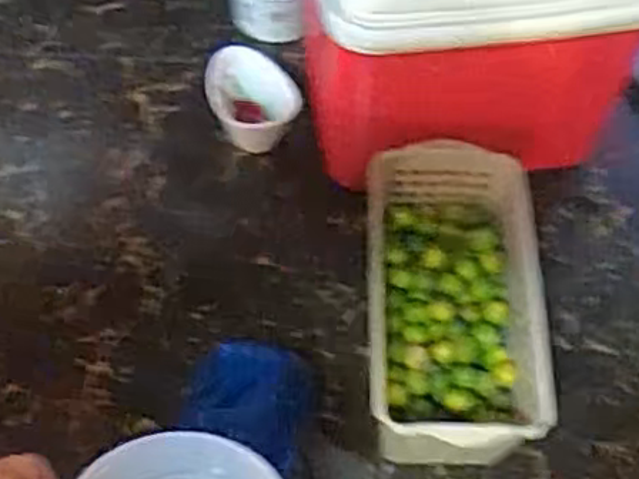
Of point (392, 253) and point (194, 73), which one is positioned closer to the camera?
point (392, 253)

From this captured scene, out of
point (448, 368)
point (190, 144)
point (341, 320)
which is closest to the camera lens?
point (448, 368)

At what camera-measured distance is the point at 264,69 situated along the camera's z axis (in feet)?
3.013

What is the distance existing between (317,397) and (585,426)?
0.791 ft

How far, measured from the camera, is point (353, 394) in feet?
2.592

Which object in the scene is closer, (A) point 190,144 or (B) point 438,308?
(B) point 438,308

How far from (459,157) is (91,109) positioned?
411mm

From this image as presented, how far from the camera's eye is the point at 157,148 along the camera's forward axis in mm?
944

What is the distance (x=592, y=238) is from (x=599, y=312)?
86 millimetres

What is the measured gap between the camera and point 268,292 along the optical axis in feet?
2.829

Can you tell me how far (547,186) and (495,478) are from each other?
32.6 centimetres

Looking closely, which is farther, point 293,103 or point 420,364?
point 293,103

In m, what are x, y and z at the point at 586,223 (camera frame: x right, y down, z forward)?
(0.270, -0.016, 0.914)

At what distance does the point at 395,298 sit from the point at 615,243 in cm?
25.9

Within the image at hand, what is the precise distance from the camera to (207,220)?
911 mm

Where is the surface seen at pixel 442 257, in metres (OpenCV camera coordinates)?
(0.108, 0.016, 0.790)

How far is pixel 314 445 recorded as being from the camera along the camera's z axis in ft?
2.555

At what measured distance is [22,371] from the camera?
0.818 metres

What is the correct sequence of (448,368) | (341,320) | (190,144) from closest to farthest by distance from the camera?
1. (448,368)
2. (341,320)
3. (190,144)

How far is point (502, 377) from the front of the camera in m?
0.742

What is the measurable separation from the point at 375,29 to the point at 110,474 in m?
0.395

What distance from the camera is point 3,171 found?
925 mm

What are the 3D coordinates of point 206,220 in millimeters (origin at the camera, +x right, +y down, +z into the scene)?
(-114, -19, 911)
